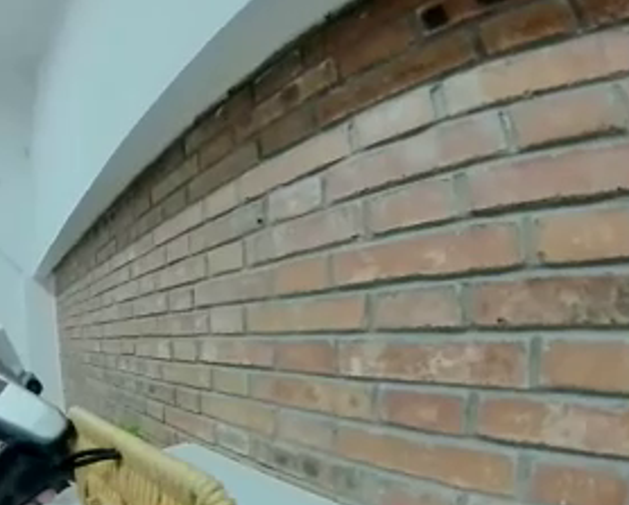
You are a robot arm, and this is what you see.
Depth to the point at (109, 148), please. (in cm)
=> The point at (109, 148) sits about 70.4 centimeters away.
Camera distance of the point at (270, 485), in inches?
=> The point at (270, 485) sits about 17.8 inches away.
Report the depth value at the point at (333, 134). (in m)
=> Somewhere near 0.500 meters.
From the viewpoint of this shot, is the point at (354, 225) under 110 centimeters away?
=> yes
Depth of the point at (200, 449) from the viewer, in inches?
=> Roughly 23.3 inches.
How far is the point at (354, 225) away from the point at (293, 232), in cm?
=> 10.7 centimeters
